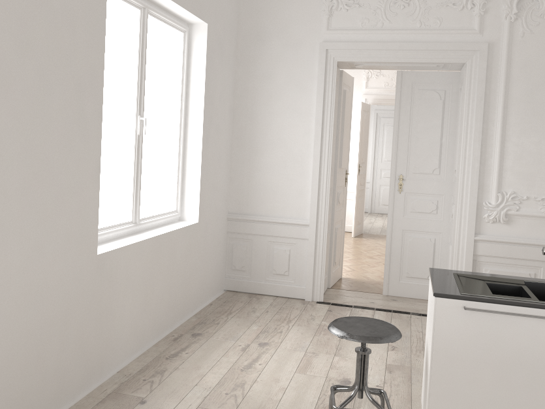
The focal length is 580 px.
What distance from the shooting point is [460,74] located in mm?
5884

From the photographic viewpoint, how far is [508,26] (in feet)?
17.3

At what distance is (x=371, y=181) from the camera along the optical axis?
14.7m

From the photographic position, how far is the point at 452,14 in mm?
5394

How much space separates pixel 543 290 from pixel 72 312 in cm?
259

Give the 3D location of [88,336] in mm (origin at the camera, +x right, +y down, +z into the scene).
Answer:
(-1110, 792, 3491)

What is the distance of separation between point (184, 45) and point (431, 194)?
2989 mm

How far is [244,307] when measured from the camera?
5.54 metres

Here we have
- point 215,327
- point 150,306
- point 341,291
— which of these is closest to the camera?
point 150,306

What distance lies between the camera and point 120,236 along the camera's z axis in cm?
417

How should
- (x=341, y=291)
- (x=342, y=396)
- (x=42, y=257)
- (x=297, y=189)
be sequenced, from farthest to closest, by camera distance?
(x=341, y=291) > (x=297, y=189) > (x=342, y=396) > (x=42, y=257)

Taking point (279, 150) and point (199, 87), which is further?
point (279, 150)

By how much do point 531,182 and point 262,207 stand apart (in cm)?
256

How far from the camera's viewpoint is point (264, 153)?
19.4ft

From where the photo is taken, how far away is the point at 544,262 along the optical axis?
540 cm

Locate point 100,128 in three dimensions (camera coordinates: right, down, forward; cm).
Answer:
(-103, -46, 341)

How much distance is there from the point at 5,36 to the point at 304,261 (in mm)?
3932

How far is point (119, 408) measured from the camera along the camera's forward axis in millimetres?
3332

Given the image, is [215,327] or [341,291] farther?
[341,291]

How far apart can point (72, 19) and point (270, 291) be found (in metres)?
3.67

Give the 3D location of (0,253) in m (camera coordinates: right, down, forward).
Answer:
(-1.26, 0.22, 2.65)

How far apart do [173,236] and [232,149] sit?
1625 mm

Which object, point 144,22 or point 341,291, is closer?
point 144,22
